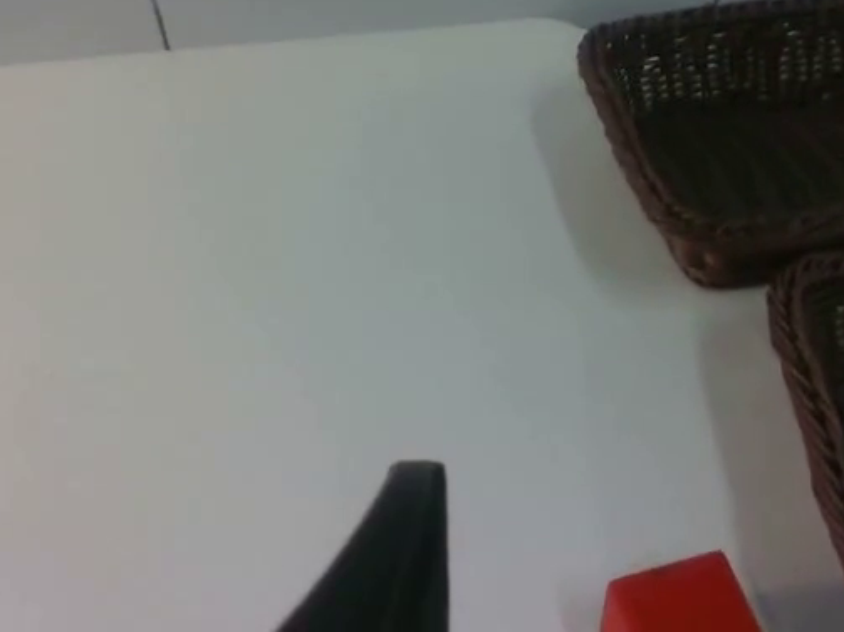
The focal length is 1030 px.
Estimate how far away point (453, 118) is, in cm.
66.0
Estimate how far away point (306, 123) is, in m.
0.655
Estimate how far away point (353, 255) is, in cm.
57.6
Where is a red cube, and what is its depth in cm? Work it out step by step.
Location: (680, 599)
Edges: (606, 590), (744, 590)
Size in the image = 744 - 606 = 138 px
Real size ~ 5.2 cm
Distance from the camera = focal length * real size / size in the image = 1030 * 5.2 / 138 = 38.8 cm
